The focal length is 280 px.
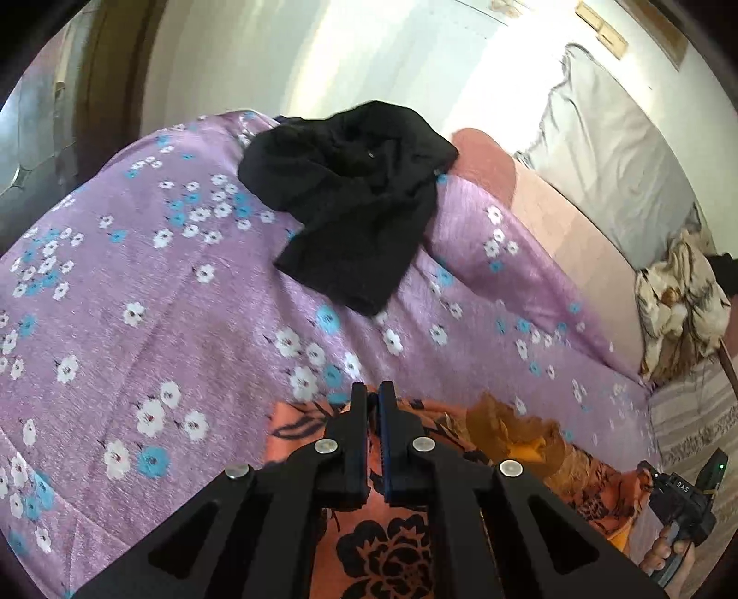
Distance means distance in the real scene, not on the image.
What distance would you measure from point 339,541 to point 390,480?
0.309 ft

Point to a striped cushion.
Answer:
[697, 415]

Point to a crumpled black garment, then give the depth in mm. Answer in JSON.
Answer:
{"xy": [355, 203], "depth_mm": 272}

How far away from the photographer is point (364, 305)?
10.65 inches

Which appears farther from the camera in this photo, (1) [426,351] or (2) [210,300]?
(1) [426,351]

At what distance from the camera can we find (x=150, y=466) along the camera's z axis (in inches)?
4.59

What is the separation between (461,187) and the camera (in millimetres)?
364

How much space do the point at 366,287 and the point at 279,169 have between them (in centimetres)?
15.2

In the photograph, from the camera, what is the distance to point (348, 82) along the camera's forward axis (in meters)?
0.463

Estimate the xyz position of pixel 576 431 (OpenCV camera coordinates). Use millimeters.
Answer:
(292, 160, 294)

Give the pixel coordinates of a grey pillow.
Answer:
[614,152]

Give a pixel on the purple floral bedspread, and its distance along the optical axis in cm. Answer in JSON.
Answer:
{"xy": [152, 295], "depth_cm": 18.7}

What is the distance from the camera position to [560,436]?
0.252 metres

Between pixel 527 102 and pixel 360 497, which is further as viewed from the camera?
pixel 527 102

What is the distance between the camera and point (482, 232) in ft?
1.218

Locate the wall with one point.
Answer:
[300, 55]

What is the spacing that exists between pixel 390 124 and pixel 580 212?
1.366 feet

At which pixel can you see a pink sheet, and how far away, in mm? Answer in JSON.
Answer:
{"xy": [568, 231], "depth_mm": 375}

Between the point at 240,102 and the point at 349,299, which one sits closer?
the point at 349,299

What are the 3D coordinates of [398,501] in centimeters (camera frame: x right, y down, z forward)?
(0.8, 5.1, 6.6)

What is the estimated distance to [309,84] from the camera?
0.474 metres

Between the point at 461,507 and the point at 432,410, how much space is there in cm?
17.1

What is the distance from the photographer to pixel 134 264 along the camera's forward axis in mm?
194
